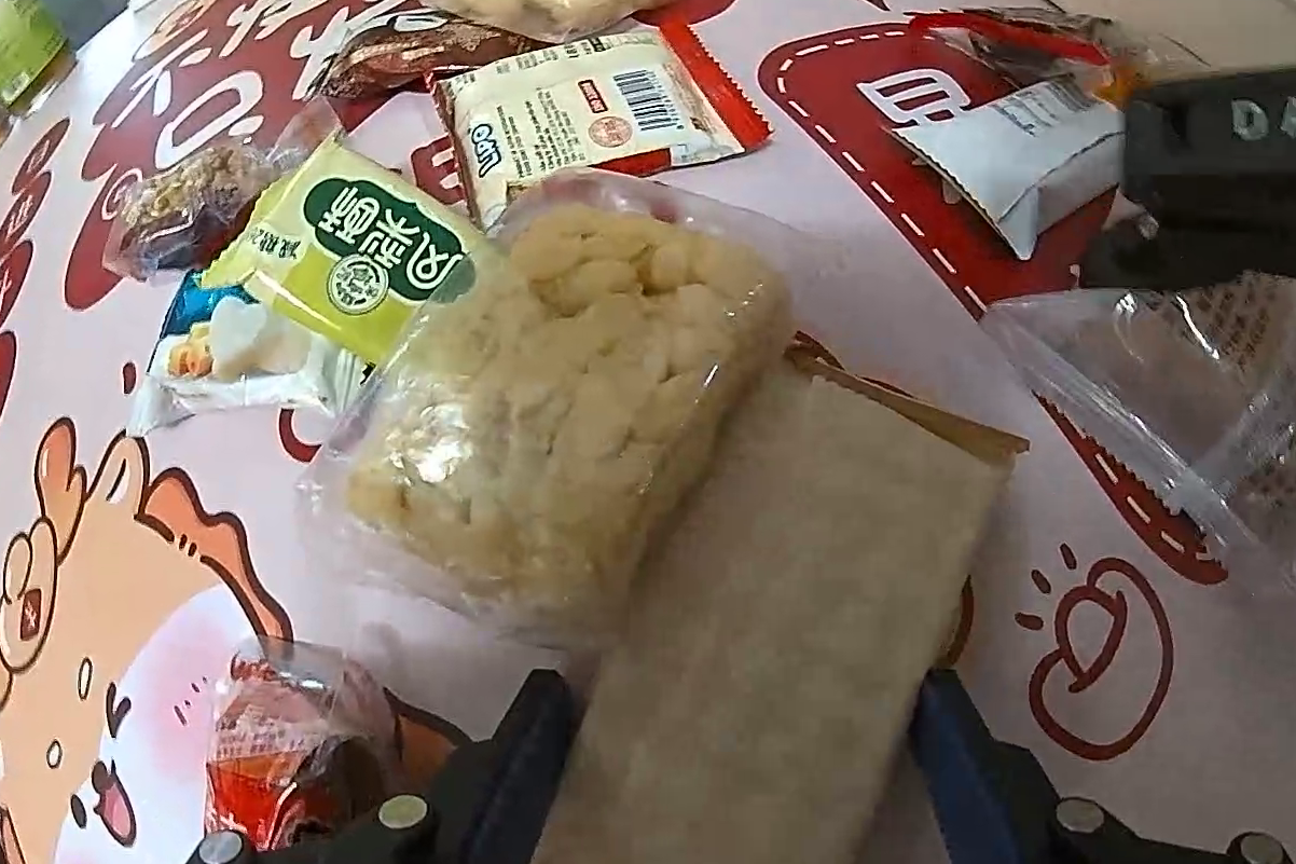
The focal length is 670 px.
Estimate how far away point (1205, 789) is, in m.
0.12
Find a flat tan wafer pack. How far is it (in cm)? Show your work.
Location: (780, 681)
Edges: (626, 628), (900, 747)
Size in the image = sqrt((900 - 626)^2 + (747 - 628)^2) = 299 px
Real size: about 5.1 cm
Depth = focal length * real size / size in the image = 670 * 5.1 / 299 = 11.4 cm
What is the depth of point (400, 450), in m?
0.10
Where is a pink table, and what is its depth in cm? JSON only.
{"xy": [1221, 821], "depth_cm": 11.9}
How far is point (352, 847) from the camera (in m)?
0.06
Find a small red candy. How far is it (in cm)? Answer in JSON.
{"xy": [284, 756], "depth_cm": 8.8}
